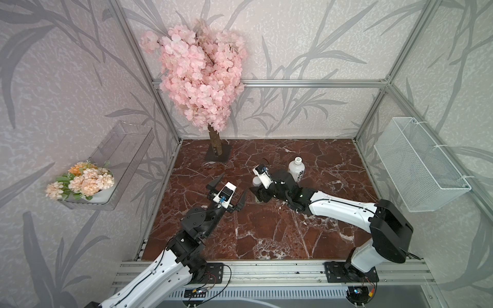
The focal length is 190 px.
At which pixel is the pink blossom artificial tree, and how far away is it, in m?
(209, 89), 0.650 m
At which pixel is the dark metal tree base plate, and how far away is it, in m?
(210, 156), 1.135 m
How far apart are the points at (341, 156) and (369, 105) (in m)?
0.330
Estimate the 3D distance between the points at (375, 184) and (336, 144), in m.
0.315
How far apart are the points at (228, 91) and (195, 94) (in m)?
0.133
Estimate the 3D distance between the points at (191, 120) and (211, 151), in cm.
38.8
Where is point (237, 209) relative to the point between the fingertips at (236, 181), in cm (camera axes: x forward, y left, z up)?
-3.0, -0.8, -9.3
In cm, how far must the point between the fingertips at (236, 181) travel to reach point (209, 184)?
10.3
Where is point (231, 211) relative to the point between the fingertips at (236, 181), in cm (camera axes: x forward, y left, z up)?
-5.4, 0.8, -9.4
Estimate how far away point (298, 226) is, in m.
0.875
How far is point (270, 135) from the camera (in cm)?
126.6
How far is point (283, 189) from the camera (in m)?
0.638
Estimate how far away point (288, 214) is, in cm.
91.0
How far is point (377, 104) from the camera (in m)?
1.041
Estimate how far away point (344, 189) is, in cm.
99.8
